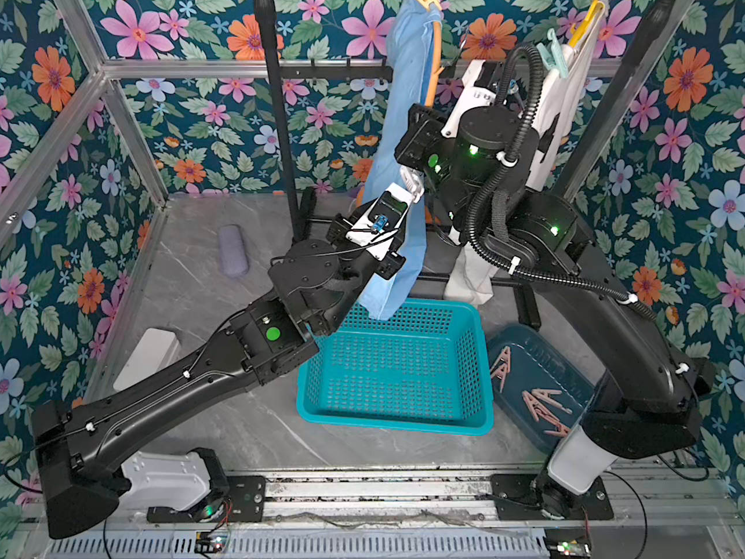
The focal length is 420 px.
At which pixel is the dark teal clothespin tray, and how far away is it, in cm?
(533, 377), 89.0 cm
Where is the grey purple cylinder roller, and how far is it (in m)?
(229, 236), 1.106 m
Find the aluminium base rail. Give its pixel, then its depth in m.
(309, 517), 0.733 m
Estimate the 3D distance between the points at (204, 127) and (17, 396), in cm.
68.8
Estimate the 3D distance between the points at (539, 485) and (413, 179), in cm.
54.9
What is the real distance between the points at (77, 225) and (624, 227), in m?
1.255
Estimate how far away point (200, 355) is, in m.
0.444
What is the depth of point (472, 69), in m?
0.474
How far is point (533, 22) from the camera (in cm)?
88.6
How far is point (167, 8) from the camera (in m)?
0.858
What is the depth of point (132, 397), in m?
0.424
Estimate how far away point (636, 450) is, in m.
0.446
